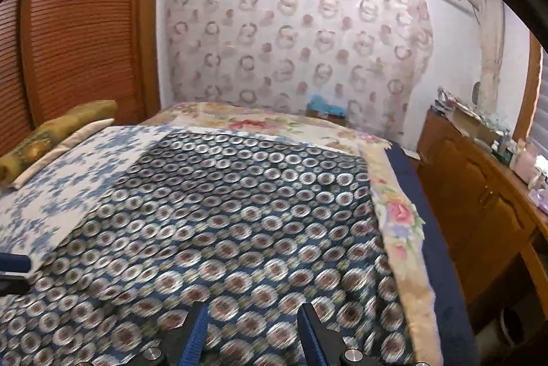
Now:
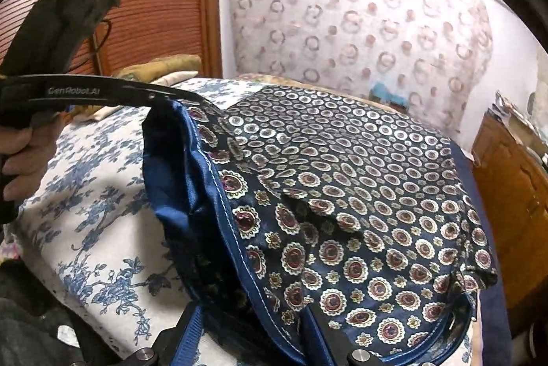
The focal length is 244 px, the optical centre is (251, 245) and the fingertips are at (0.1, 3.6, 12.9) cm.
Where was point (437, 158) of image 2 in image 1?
[351, 202]
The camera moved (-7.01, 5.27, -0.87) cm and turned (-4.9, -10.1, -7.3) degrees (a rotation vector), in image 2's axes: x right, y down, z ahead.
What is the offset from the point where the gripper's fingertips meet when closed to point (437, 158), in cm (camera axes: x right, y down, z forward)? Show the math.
Match in image 1: (351, 202)
Lens distortion: too large to triangulate
Depth ~ 19.4 cm
Right of the camera ~ 20.1 cm
Down from the camera ~ -9.4 cm
From the fingertips = (right, down, depth) - fingertips = (20.1, -9.4, 19.4) - (0.1, 3.6, 12.9) = (20.0, -13.0, 6.5) cm
If I closed now, would that point be between the fingertips? no
